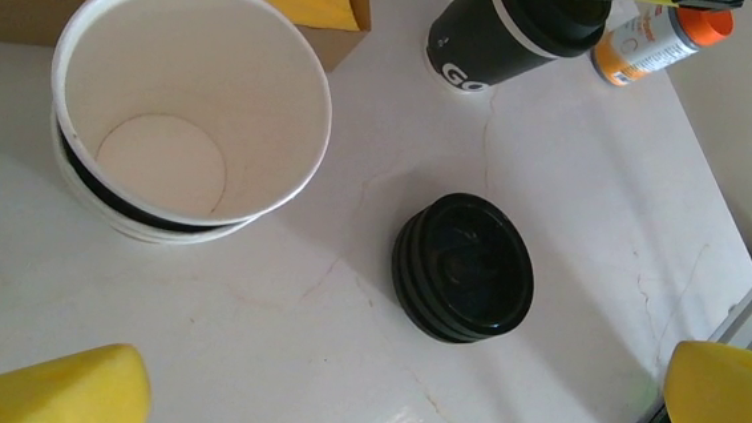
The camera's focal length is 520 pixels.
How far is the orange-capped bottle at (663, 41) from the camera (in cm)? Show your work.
True size: about 5.2 cm
Edge pixels: (648, 10), (674, 62)
Size in the image = sqrt((674 - 648)^2 + (62 - 10)^2) = 58 px
Depth = focal length * true size / size in the image = 520 * 5.2 / 58 = 46.6 cm
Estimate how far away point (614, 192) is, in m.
0.476
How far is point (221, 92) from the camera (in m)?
0.237
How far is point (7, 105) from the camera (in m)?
0.255
